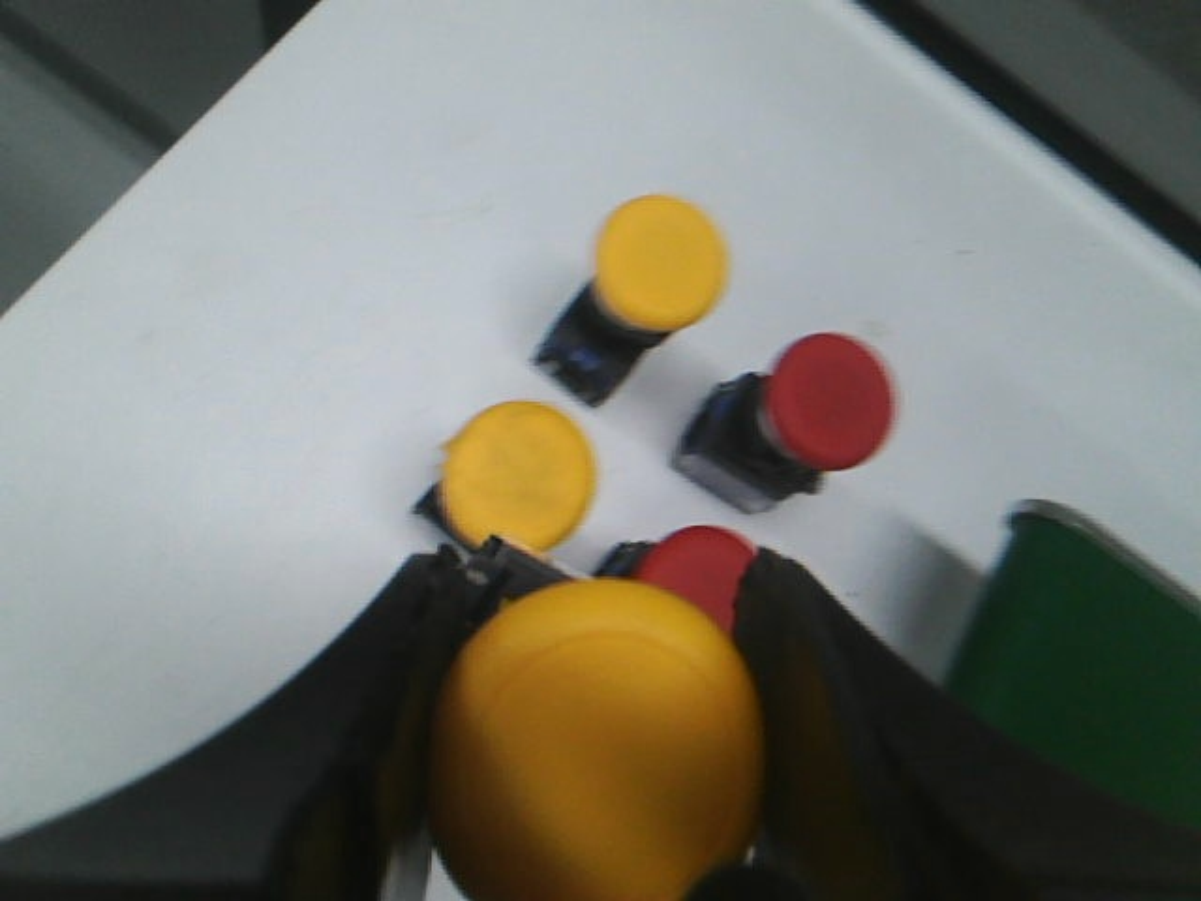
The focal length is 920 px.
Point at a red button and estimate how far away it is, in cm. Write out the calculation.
Pixel: (828, 402)
Opposite edges: (783, 353), (877, 448)
Apparent span = √((877 − 783)² + (448 − 353)²) = 134 px
True span ≈ 3.6 cm
Depth = focal length × true span / apparent span = 920 × 3.6 / 134 = 24.7 cm
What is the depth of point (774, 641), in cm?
11.2
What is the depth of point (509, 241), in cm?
31.7
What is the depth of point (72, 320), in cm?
27.3
